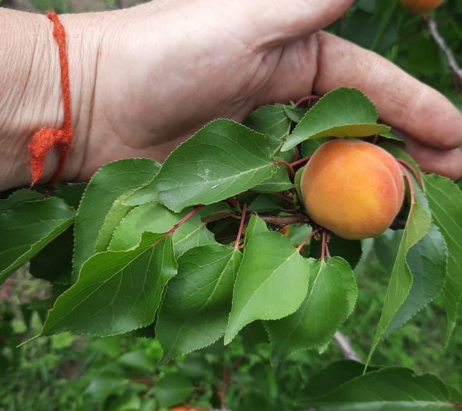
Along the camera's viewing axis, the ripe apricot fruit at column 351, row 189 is 27.9 centimeters out.
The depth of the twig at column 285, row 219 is 30.1 centimeters.
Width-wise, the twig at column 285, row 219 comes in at 0.4 centimeters.
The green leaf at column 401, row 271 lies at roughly 26.7 centimeters from the camera.
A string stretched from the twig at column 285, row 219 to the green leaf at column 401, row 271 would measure 5.5 centimeters.
